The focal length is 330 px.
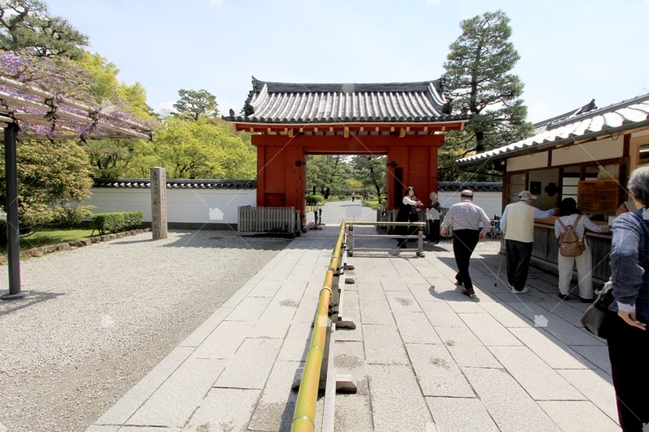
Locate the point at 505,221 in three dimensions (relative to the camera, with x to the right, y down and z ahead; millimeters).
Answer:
(2994, 94, 5402)

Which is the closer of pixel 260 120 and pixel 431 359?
pixel 431 359

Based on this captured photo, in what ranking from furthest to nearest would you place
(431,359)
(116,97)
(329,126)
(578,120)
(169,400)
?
1. (329,126)
2. (578,120)
3. (116,97)
4. (431,359)
5. (169,400)

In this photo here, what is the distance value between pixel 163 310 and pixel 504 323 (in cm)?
452

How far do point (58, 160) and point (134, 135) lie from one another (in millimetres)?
5222

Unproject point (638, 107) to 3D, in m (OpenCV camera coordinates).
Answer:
(4.55, -1.58, 4.73)

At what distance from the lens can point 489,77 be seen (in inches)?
769

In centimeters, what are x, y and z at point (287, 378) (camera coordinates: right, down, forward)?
(-32, 140, 279)

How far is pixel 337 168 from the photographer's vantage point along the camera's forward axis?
159ft

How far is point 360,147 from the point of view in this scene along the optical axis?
11.5 m

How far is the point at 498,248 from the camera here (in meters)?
9.88

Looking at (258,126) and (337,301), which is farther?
(258,126)

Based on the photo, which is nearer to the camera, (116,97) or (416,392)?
(416,392)

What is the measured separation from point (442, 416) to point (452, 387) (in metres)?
0.40

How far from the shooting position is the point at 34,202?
28.7ft

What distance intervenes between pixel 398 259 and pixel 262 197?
236 inches

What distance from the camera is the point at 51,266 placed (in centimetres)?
723

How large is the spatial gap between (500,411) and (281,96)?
13.9 meters

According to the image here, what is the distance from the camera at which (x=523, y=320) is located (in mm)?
4070

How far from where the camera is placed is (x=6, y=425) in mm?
2354

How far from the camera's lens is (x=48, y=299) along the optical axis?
16.6ft

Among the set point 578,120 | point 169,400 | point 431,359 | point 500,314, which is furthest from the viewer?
point 578,120

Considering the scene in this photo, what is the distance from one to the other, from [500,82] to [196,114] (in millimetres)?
30365
